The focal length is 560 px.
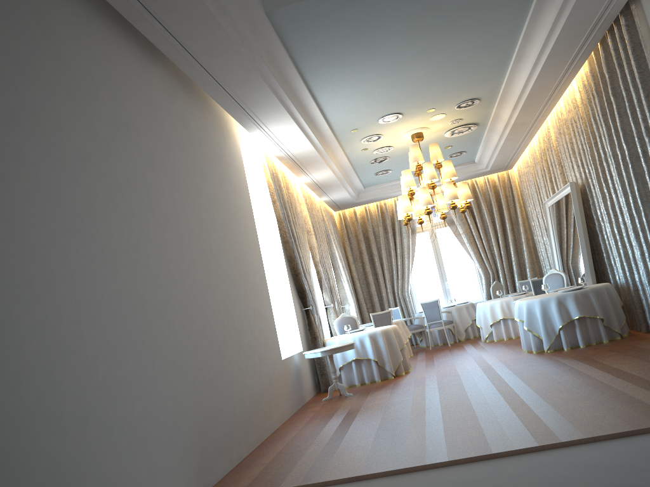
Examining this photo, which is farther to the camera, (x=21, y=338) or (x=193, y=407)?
(x=193, y=407)

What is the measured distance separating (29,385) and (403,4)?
5.11 meters

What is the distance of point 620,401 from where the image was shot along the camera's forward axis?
4857mm

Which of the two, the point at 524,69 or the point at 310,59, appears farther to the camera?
the point at 524,69

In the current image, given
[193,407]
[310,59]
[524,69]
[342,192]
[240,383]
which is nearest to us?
[193,407]

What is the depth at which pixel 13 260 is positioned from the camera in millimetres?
3113

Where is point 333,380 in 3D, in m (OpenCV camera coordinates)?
(0.15, 2.32, 9.55)

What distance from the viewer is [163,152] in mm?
5498

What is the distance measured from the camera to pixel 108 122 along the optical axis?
455cm

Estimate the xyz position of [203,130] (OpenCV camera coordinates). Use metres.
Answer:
(-1.48, -1.38, 6.85)

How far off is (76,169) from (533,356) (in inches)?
278

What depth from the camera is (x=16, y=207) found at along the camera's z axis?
3.24m

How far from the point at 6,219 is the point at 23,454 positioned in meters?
1.27

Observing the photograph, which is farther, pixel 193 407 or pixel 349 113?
pixel 349 113

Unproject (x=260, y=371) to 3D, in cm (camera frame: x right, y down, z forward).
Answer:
(-79, 157, 688)

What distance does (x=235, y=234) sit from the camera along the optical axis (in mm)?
7168

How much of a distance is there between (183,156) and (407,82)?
378 centimetres

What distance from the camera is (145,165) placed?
5.04 m

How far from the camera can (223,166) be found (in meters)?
7.30

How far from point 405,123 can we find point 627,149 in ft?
12.4

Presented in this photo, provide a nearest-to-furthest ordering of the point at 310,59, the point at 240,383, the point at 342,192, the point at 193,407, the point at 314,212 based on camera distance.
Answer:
the point at 193,407
the point at 240,383
the point at 310,59
the point at 314,212
the point at 342,192

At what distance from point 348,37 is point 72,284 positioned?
4.37 meters

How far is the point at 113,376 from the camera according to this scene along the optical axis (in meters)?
3.80
